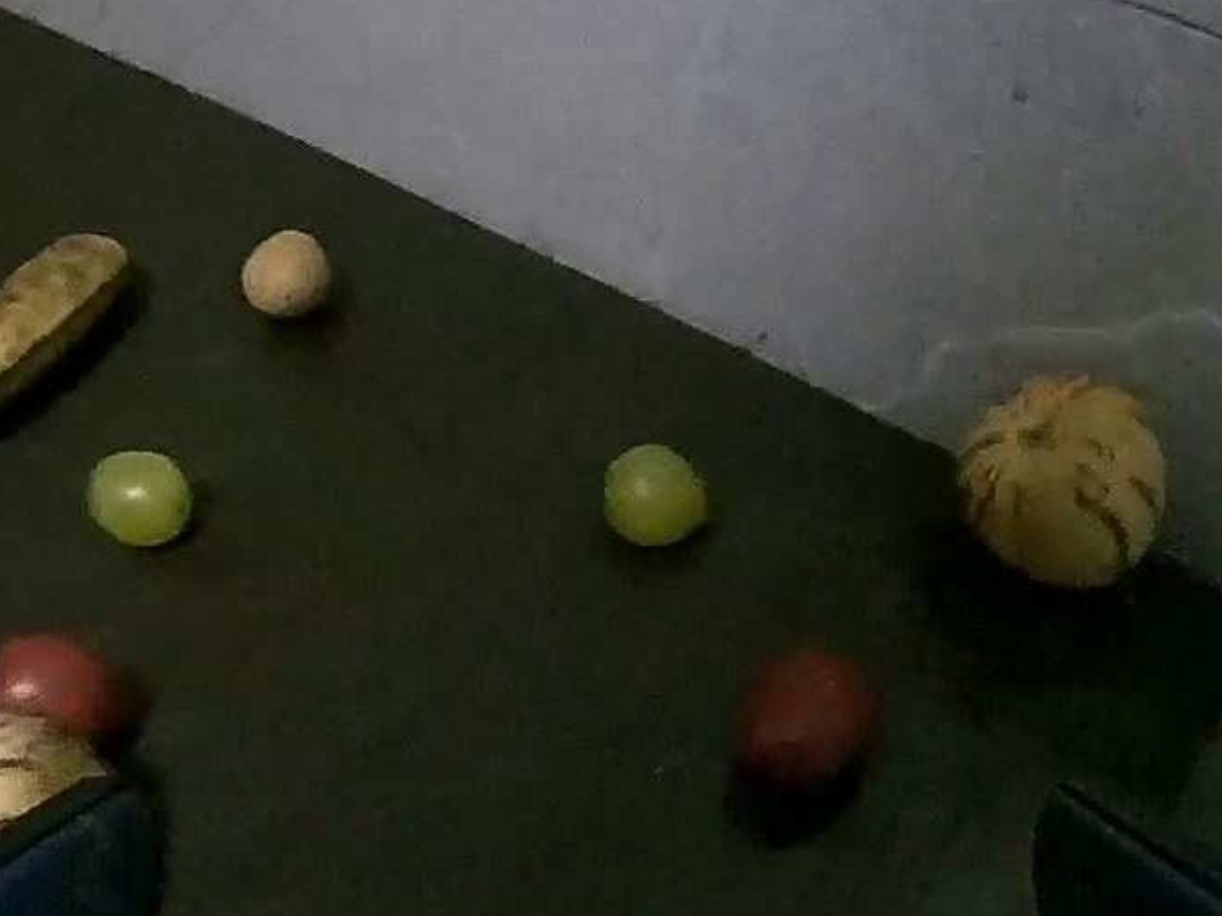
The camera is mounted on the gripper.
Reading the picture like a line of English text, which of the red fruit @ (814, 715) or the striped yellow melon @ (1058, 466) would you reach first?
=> the red fruit
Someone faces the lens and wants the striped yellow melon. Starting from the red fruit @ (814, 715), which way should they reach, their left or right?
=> left
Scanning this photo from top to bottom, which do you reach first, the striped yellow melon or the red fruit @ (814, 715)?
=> the striped yellow melon
